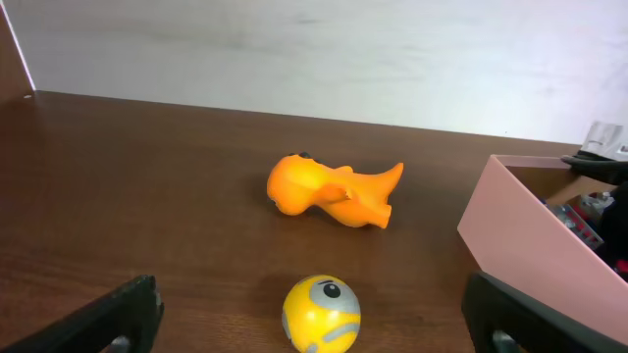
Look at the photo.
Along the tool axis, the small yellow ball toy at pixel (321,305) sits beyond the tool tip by 8.3 centimetres.
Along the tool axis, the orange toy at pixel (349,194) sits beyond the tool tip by 21.3 centimetres.
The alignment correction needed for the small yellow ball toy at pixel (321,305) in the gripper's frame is 0.5 centimetres to the right and 9.9 centimetres down.
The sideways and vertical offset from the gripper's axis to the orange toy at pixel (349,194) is 3.5 centimetres to the right and 8.7 centimetres down.
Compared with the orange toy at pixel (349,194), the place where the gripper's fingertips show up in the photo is lower.
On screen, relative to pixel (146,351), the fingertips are higher.
